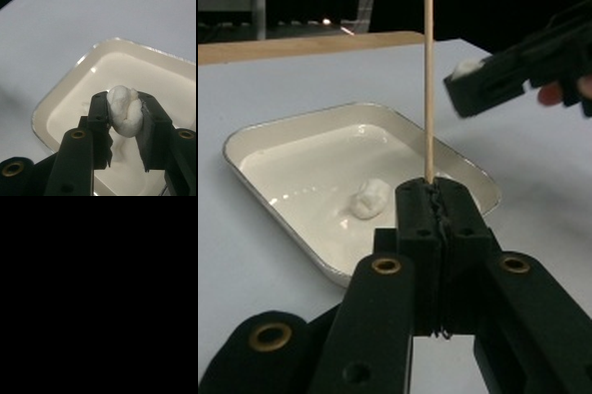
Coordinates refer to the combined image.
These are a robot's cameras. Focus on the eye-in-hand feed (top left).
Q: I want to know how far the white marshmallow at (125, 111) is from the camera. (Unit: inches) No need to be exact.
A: Its depth is about 4 in.
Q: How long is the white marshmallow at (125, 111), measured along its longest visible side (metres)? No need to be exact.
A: It's 0.03 m long.
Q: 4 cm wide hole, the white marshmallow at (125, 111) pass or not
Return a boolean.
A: True
